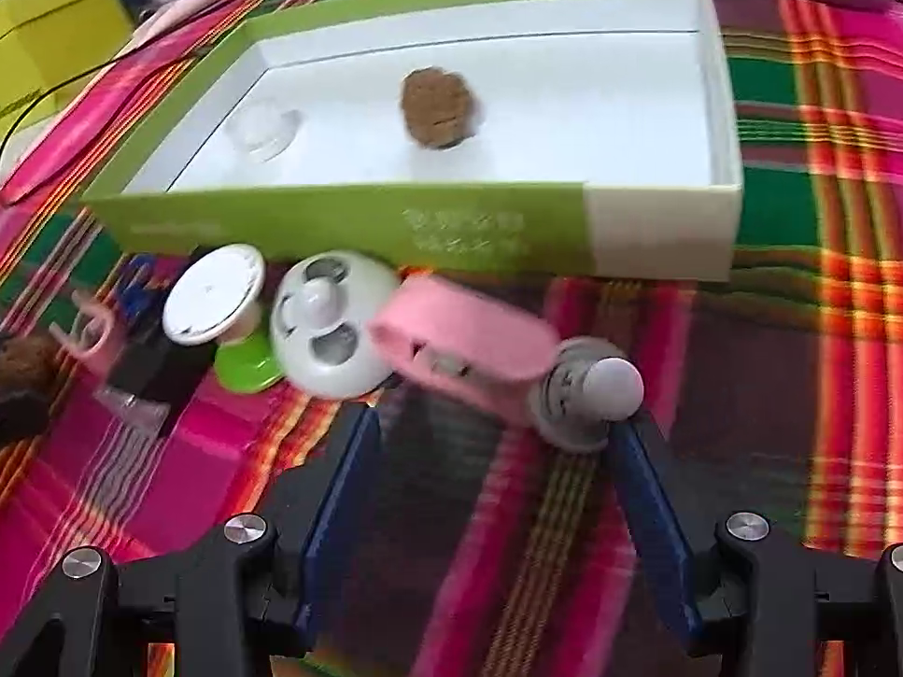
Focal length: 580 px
The breadth of the pink clip at <458, 344> is about 2.5 cm.
The camera depth at the pink clip at <458, 344> is 12.6 cm.
